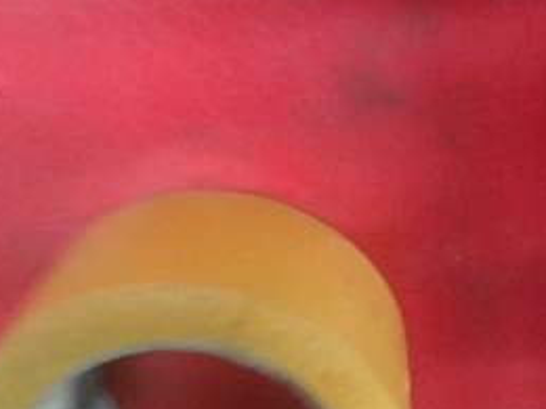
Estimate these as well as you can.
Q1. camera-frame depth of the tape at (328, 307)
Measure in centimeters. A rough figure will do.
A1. 19 centimeters

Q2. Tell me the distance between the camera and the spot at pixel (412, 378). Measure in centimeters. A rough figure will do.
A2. 24 centimeters

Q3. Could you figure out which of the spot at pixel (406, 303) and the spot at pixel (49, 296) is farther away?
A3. The spot at pixel (406, 303)

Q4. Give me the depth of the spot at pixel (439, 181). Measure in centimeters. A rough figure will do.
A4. 21 centimeters

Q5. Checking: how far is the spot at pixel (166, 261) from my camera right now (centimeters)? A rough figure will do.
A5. 19 centimeters

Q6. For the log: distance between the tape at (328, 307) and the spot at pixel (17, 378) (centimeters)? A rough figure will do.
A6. 7 centimeters

